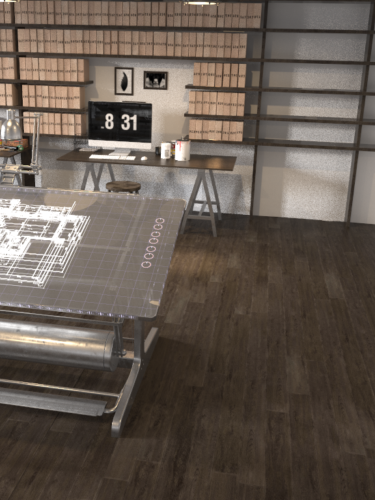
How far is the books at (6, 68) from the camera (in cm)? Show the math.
Edge pixels: (7, 57), (7, 79)
Real span ≈ 22.8 cm
Span in pixels = 79 − 57 = 22 px
Focal length ≈ 580 px
Depth = focal length × real span / span in pixels = 580 × 22.8 / 22 = 601.1 cm
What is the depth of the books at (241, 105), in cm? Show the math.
Edge pixels: (241, 92), (240, 116)
Real span ≈ 23.2 cm
Span in pixels = √((241 − 240)² + (116 − 92)²) = 24 px
Depth = focal length × real span / span in pixels = 580 × 23.2 / 24 = 560.7 cm
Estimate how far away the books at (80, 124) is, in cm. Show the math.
Edge pixels: (80, 113), (81, 135)
Real span ≈ 23.4 cm
Span in pixels = √((81 − 80)² + (135 − 113)²) = 22 px
Depth = focal length × real span / span in pixels = 580 × 23.4 / 22 = 616.9 cm
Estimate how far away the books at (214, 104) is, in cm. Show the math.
Edge pixels: (215, 91), (212, 115)
Real span ≈ 23.5 cm
Span in pixels = √((215 − 212)² + (115 − 91)²) = 24 px
Depth = focal length × real span / span in pixels = 580 × 23.5 / 24 = 567.9 cm
